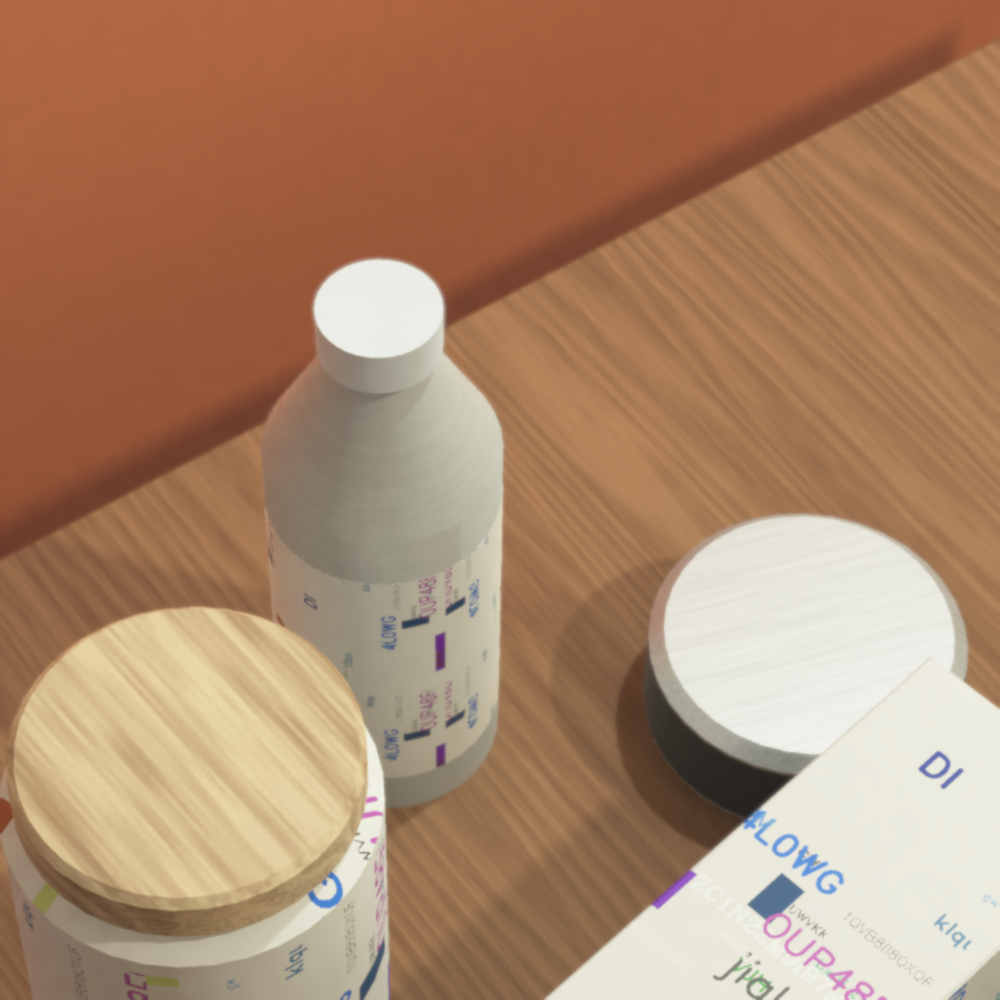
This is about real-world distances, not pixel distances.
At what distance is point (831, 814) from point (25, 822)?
19.3 cm

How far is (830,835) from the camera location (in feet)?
2.60

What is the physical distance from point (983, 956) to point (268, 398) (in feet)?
1.83

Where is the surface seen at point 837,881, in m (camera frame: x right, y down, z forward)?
(0.078, 0.089, 0.786)

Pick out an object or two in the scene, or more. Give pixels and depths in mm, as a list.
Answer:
- jar (196, 818): 730 mm

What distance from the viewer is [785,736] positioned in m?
0.88

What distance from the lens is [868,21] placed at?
1.34m

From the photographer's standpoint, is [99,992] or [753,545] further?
[753,545]

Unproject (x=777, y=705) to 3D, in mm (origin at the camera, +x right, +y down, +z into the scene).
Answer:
(72, 54, 882)

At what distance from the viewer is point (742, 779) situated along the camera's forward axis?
0.88 metres

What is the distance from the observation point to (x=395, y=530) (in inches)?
31.78

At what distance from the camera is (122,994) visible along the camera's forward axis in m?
0.74

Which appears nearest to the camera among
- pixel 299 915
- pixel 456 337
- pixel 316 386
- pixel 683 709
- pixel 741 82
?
pixel 299 915

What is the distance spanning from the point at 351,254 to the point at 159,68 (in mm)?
155

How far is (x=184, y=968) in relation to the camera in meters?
0.73

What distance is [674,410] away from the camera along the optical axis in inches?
38.84

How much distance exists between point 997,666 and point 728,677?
3.54 inches

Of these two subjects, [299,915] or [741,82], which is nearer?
[299,915]
